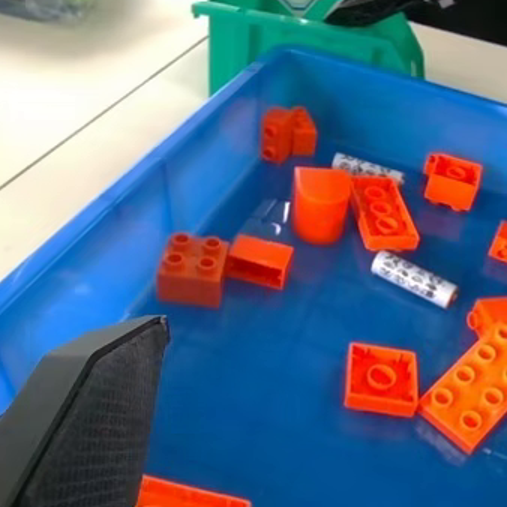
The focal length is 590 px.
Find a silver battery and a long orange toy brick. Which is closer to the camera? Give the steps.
Silver battery: pixel (402, 273), depth ≈ 30.2 cm
Long orange toy brick: pixel (476, 393), depth ≈ 24.8 cm
Compare the depths: 24.8 < 30.2
Answer: long orange toy brick
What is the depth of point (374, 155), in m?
0.399
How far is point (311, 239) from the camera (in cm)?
31.9
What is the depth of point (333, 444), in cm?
23.5
